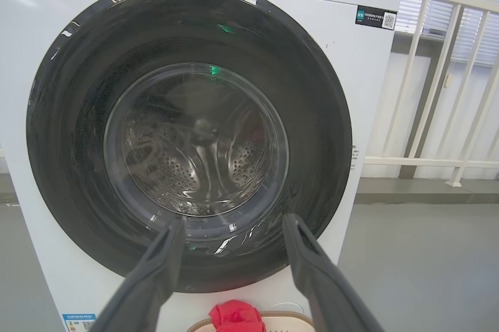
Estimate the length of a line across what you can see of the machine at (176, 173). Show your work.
Actual size ≈ 54.1 cm
Edges: (10, 173), (359, 173)
Size in the image = 359 − 10 = 349 px
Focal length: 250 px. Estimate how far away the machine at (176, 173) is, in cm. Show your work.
Distance = focal length × actual size ÷ size in the image = 250 × 54.1 ÷ 349 = 38.8 cm
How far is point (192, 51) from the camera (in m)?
0.317
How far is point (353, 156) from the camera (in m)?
0.420
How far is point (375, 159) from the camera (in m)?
1.299
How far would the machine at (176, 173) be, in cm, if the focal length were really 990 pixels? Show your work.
Distance = focal length × actual size ÷ size in the image = 990 × 54.1 ÷ 349 = 153.5 cm
